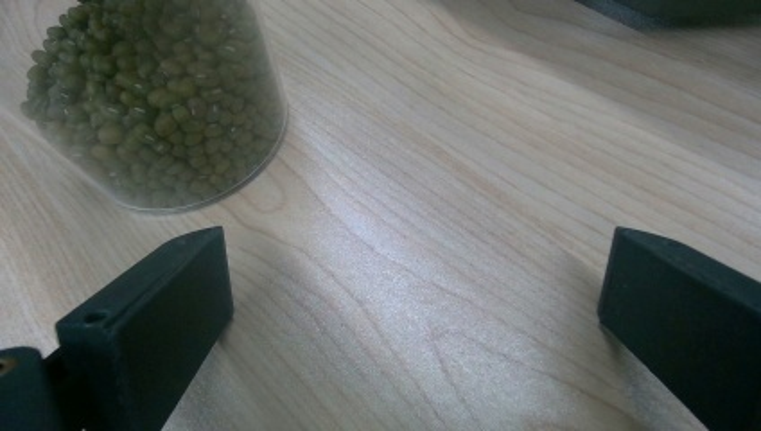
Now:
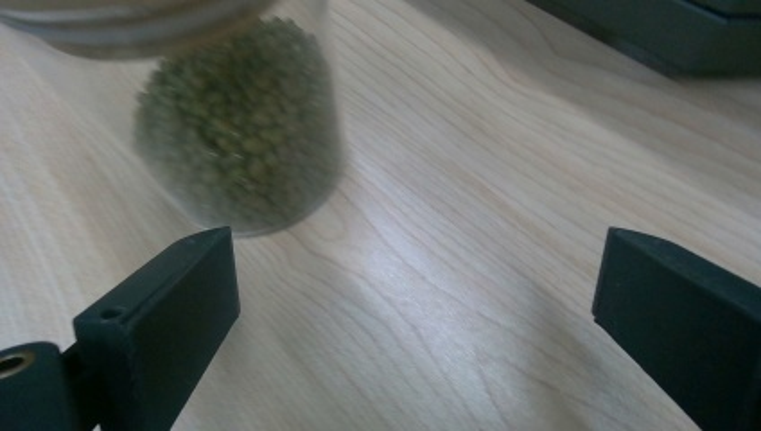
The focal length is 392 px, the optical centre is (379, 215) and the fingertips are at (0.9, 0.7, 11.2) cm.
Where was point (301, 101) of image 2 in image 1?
[217, 48]
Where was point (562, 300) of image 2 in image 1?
[526, 265]
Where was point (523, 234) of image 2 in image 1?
[483, 196]
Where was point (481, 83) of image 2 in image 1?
[436, 41]
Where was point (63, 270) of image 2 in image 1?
out of view
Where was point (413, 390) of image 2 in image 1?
[359, 372]
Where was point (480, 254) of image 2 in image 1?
[434, 219]
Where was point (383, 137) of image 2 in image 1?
[328, 100]
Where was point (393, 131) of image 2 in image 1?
[340, 94]
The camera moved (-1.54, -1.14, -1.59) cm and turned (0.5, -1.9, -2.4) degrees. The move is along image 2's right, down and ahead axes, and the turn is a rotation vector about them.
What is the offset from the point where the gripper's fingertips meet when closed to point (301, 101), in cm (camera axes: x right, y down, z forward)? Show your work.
In image 1: (217, 48)
Lens distortion: small
With the camera's turn undone = (217, 48) rotated by (-0.5, 1.9, 2.4) degrees = (239, 48)
Parallax in x = 239 − 301 = -62 px
Pixels from centre = 239 − 379 = -140 px
Depth = (focal length × move right − pixels from centre × move ahead) ÷ parallax = (392 × (-1.54) − (-140) × (-1.59)) ÷ (-62) = (-603.68 − 222.6) ÷ (-62) = -826.28 ÷ (-62) = 13.3 cm
Right of the camera = (x − centre x) × depth ÷ focal length = (301 − 379) × 13.3 ÷ 392 = -2.6 cm
Down from the camera = (y − centre y) × depth ÷ focal length = (101 − 215) × 13.3 ÷ 392 = -3.9 cm
Offset = (right, down, depth) − fingertips = (-2.6, -3.9, 13.3) − (0.9, 0.7, 11.2) = (-3.5, -4.6, 2.1) cm
Between the fingers? no
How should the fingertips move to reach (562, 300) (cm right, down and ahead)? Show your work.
In image 1: (526, 265)
Lens distortion: small
With the camera's turn undone = (526, 265) rotated by (-0.5, 1.9, 2.4) degrees = (539, 276)
Parallax in y = 276 − 300 = -24 px
Pixels from centre = 276 − 215 = 61 px
Depth = (focal length × move down − pixels from centre × move ahead) ÷ parallax = (392 × (-1.14) − 61 × (-1.59)) ÷ (-24) = (-446.88 − (-96.99)) ÷ (-24) = -349.89 ÷ (-24) = 14.6 cm
Right of the camera = (x − centre x) × depth ÷ focal length = (562 − 379) × 14.6 ÷ 392 = 6.8 cm
Down from the camera = (y − centre y) × depth ÷ focal length = (300 − 215) × 14.6 ÷ 392 = 3.2 cm
Offset = (right, down, depth) − fingertips = (6.8, 3.2, 14.6) − (0.9, 0.7, 11.2) = (5.9, 2.5, 3.4) cm
Between the fingers? no
